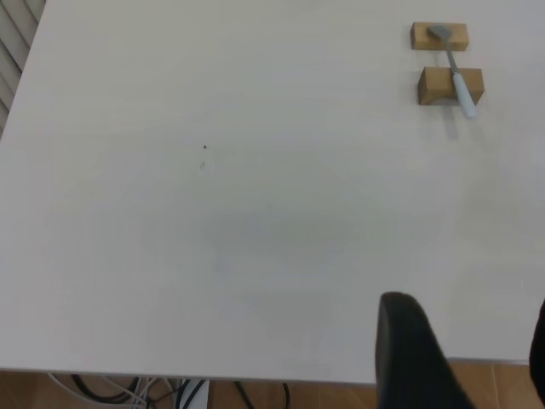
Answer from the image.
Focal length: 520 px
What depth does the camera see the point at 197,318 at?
476 millimeters
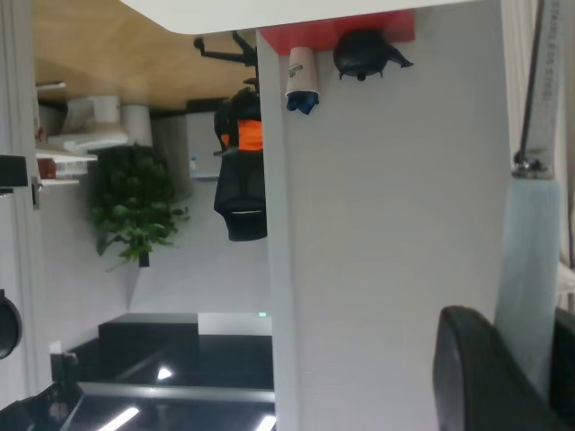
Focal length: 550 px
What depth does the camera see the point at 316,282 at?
1655 millimeters
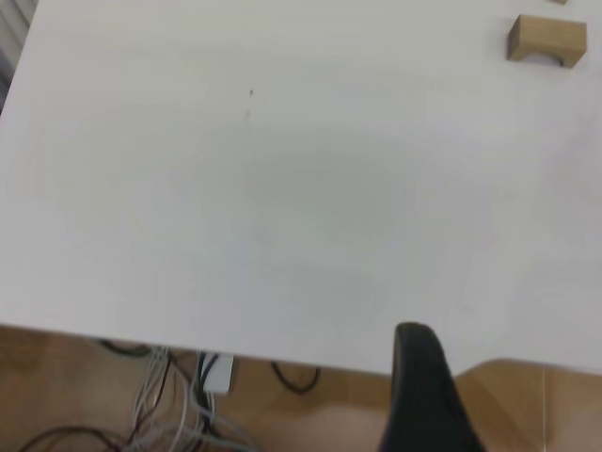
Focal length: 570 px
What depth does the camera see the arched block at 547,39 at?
518 millimeters
